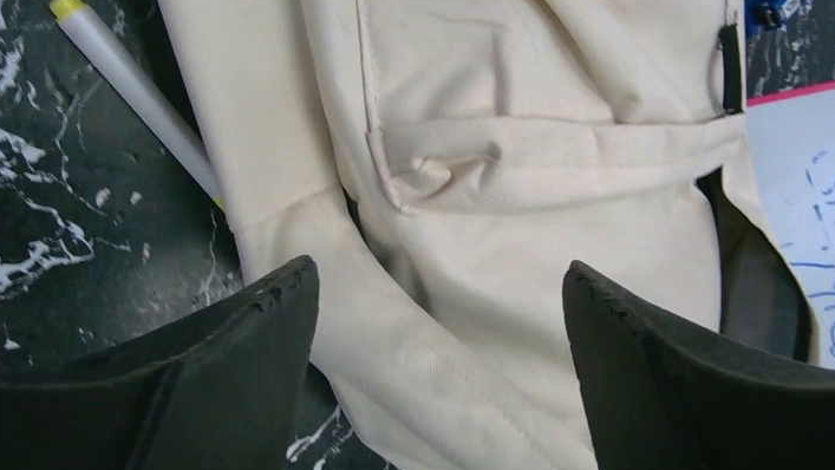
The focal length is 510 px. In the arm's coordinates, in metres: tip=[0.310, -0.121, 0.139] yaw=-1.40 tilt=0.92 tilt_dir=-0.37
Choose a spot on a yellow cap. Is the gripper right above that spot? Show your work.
Yellow cap: pixel (66, 6)
Spot straight below the gripper: (337, 231)
Gap right in the picture ≈ -0.087 m
Gap up in the picture ≈ 0.086 m
Picture right, in the arm's axes = (cos(yaw), sin(yaw)) = (cos(-1.40), sin(-1.40)) = (0.170, -0.985)
Picture up, in the arm's axes = (-sin(yaw), cos(yaw)) = (0.985, 0.170)
Move = gap right × picture right + gap up × picture up = -0.087 × (0.170, -0.985) + 0.086 × (0.985, 0.170) = (0.070, 0.100) m
Goal = tip + move = (0.310, -0.121) + (0.070, 0.100) = (0.380, -0.021) m
Distance to move = √(0.070² + 0.100²) = 0.122 m
Lined up (within 0.02 m)? 0.122 ≥ 0.02, so no
